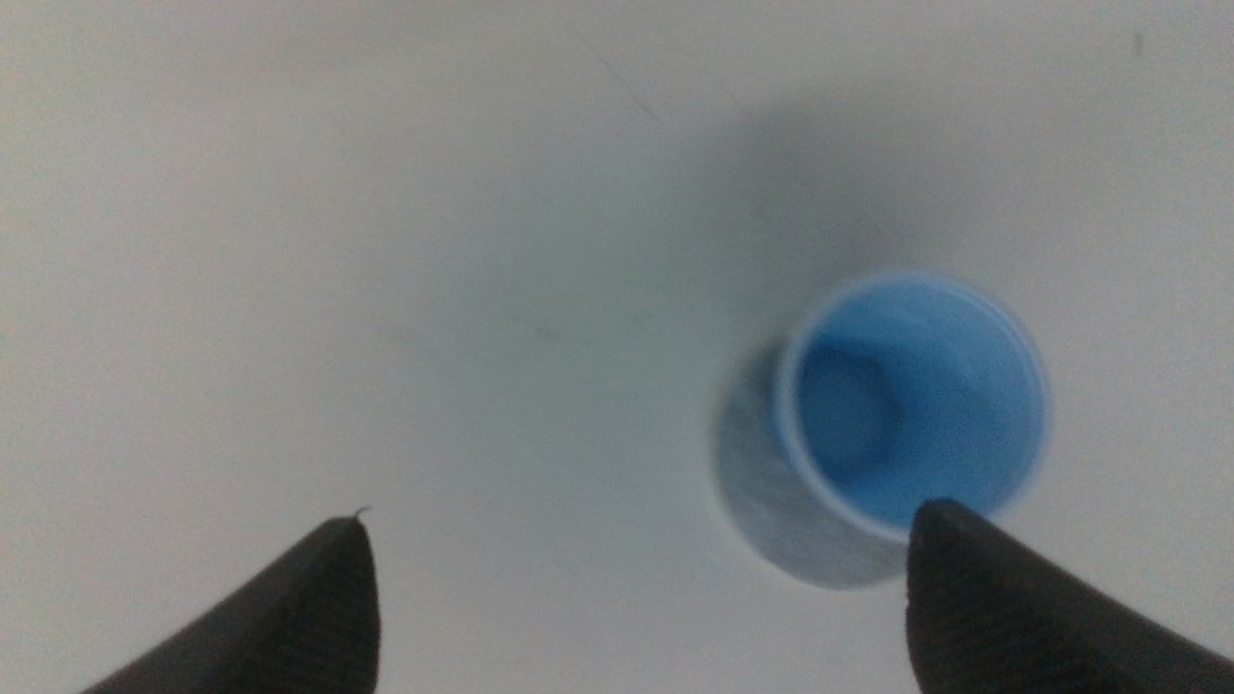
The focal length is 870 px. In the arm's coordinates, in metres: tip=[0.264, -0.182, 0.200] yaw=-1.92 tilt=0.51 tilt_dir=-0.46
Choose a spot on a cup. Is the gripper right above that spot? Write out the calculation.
Cup: pixel (911, 425)
Spot straight below the gripper: (610, 500)
Gap right in the image ≈ 0.096 m
Gap up in the image ≈ 0.020 m
Image right, in the arm's axes = (cos(yaw), sin(yaw)) = (cos(-1.92), sin(-1.92)) = (-0.342, -0.940)
Image up, in the arm's axes = (-sin(yaw), cos(yaw)) = (0.940, -0.342)
Move = gap right × image right + gap up × image up = 0.096 × (-0.342, -0.940) + 0.020 × (0.940, -0.342) = (-0.014, -0.097) m
Goal = tip + move = (0.264, -0.182) + (-0.014, -0.097) = (0.250, -0.279) m
Length of the move = √((-0.014)² + (-0.097)²) = 0.098 m
Lined up (within 0.02 m)? 0.098 ≥ 0.02, so no
